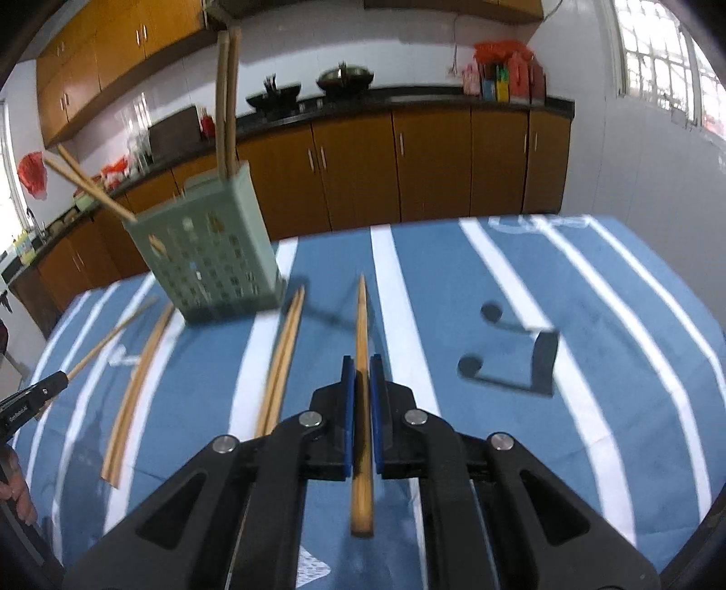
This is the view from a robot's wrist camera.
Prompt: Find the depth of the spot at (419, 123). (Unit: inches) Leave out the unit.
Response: 44.5

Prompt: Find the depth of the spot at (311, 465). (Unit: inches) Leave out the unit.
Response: 2.5

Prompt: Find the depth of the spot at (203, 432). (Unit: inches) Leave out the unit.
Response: 7.1

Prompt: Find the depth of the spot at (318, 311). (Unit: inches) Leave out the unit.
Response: 10.8

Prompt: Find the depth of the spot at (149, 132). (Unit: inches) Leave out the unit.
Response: 49.5

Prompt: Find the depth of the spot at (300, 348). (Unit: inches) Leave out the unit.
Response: 9.5

